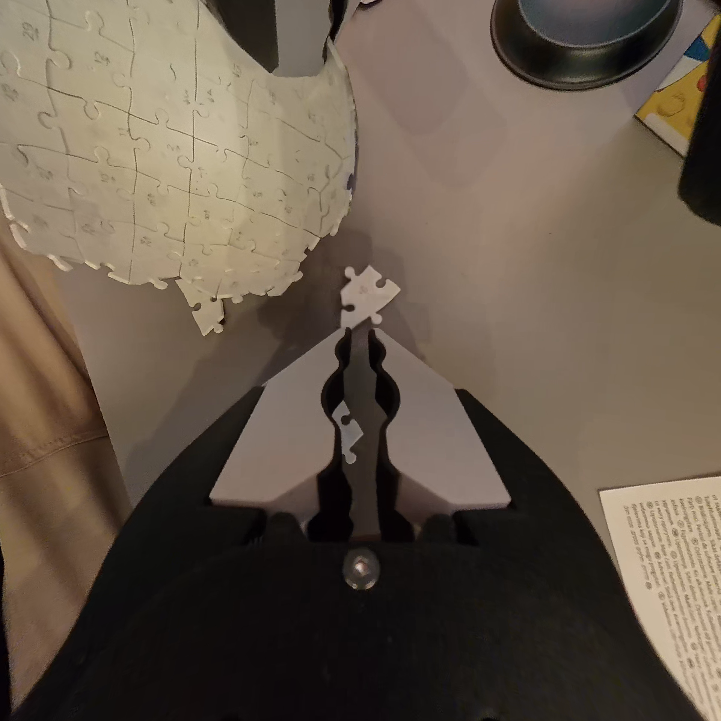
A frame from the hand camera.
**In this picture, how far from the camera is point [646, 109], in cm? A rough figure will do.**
Measured from the camera, point [646, 109] is 15 cm away.

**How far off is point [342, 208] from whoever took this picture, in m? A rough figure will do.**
Point [342, 208] is at a depth of 0.12 m.

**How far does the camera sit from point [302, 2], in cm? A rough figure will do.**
The distance between the lens and point [302, 2] is 8 cm.

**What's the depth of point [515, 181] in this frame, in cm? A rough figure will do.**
The z-distance from the camera to point [515, 181] is 16 cm.

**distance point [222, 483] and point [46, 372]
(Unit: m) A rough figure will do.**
The estimated distance from point [46, 372] to point [222, 483] is 0.25 m.

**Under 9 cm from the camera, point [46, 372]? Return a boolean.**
False

